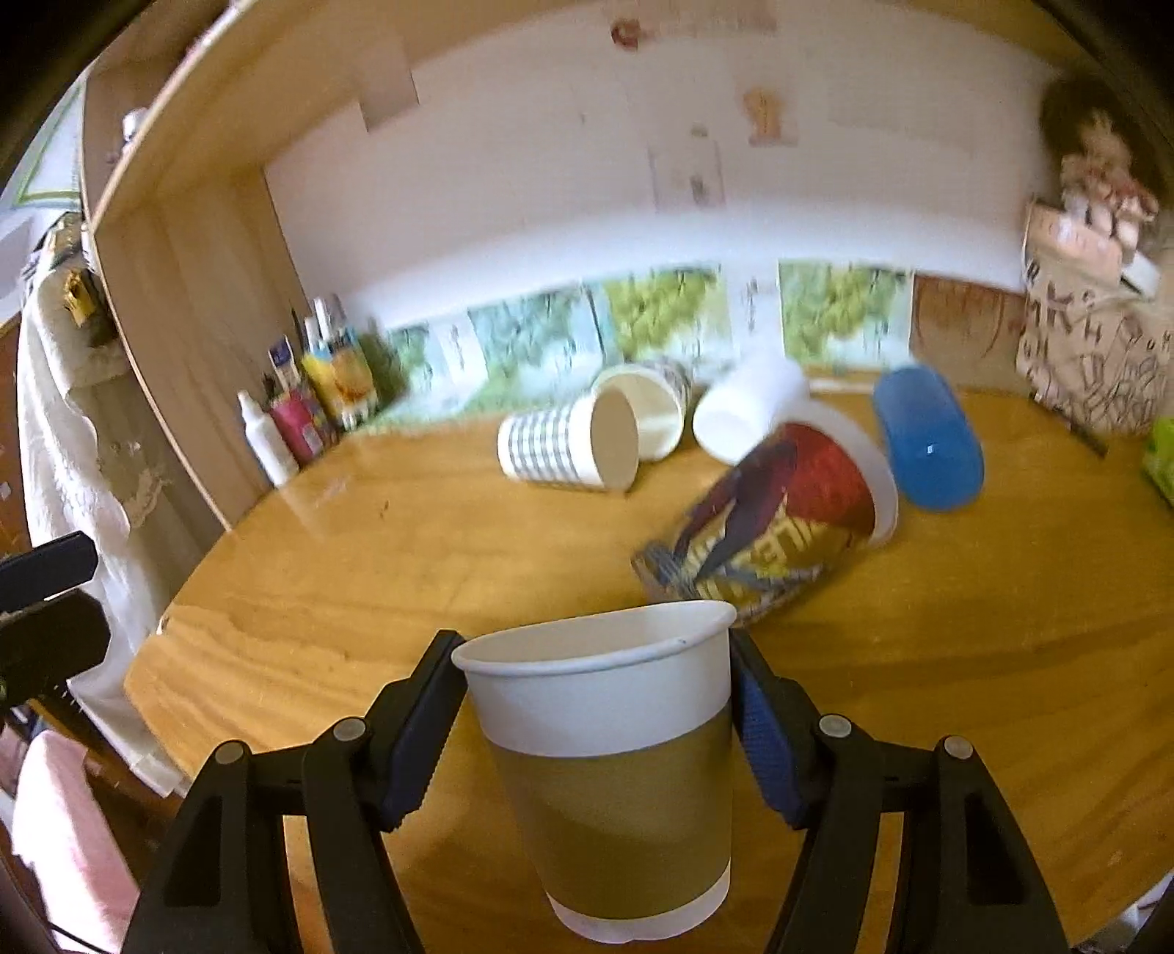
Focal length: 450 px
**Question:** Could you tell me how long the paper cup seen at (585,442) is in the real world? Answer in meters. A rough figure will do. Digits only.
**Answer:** 0.10

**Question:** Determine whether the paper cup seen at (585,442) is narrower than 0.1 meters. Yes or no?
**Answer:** Yes

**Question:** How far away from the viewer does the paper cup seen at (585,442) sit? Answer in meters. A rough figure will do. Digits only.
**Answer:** 0.27

